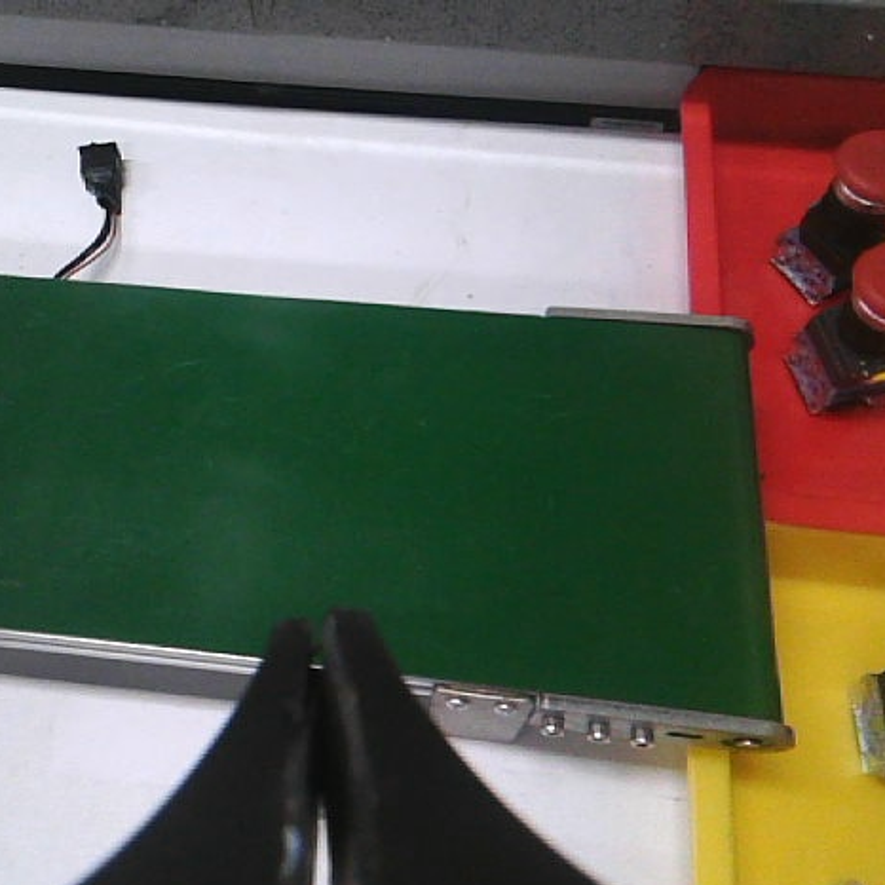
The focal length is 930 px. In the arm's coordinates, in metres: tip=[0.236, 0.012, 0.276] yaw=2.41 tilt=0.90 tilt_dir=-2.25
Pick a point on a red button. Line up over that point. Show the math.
Red button: at (882, 166)
Spot straight below the gripper: (383, 871)
Error right in the image ≈ 0.216 m
Error up in the image ≈ 0.257 m
Image right, in the arm's axes = (cos(yaw), sin(yaw)) = (cos(2.41), sin(2.41)) = (-0.744, 0.668)
Image up, in the arm's axes = (-sin(yaw), cos(yaw)) = (-0.668, -0.744)
Move = error right × image right + error up × image up = 0.216 × (-0.744, 0.668) + 0.257 × (-0.668, -0.744) = (-0.332, -0.047) m
Goal = tip + move = (0.236, 0.012) + (-0.332, -0.047) = (-0.096, -0.035) m
Length of the move = √((-0.332)² + (-0.047)²) = 0.335 m
Lined up to begin with (within 0.02 m)? 0.335 ≥ 0.02, so no
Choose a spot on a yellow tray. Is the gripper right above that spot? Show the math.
Yellow tray: at (792, 825)
Spot straight below the gripper: (383, 871)
Error right in the image ≈ 0.146 m
Error up in the image ≈ 0.020 m
Image right, in the arm's axes = (cos(yaw), sin(yaw)) = (cos(2.41), sin(2.41)) = (-0.744, 0.668)
Image up, in the arm's axes = (-sin(yaw), cos(yaw)) = (-0.668, -0.744)
Move = error right × image right + error up × image up = 0.146 × (-0.744, 0.668) + 0.020 × (-0.668, -0.744) = (-0.122, 0.083) m
Goal = tip + move = (0.236, 0.012) + (-0.122, 0.083) = (0.114, 0.095) m
Length of the move = √((-0.122)² + 0.083²) = 0.148 m
Lined up (within 0.02 m)? 0.148 ≥ 0.02, so no
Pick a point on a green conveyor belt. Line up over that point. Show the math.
Green conveyor belt: at (160, 466)
Spot straight below the gripper: (383, 871)
Error right in the image ≈ -0.077 m
Error up in the image ≈ 0.138 m
Image right, in the arm's axes = (cos(yaw), sin(yaw)) = (cos(2.41), sin(2.41)) = (-0.744, 0.668)
Image up, in the arm's axes = (-sin(yaw), cos(yaw)) = (-0.668, -0.744)
Move = error right × image right + error up × image up = -0.077 × (-0.744, 0.668) + 0.138 × (-0.668, -0.744) = (-0.035, -0.154) m
Goal = tip + move = (0.236, 0.012) + (-0.035, -0.154) = (0.201, -0.142) m
Length of the move = √((-0.035)² + (-0.154)²) = 0.158 m
Lined up to begin with (within 0.02 m)? 0.158 ≥ 0.02, so no
